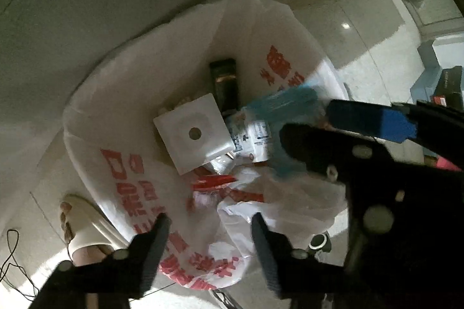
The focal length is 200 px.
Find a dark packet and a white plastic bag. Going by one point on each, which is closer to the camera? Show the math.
Dark packet: pixel (226, 84), depth ~ 26.5 cm
White plastic bag: pixel (121, 131), depth ~ 19.7 cm
Compare the depths: 19.7 < 26.5
Closer to the camera: white plastic bag
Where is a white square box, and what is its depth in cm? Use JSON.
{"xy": [192, 133], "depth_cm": 28.8}
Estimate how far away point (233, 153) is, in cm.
31.0
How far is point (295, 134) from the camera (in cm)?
8.1
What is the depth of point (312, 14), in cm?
30.8
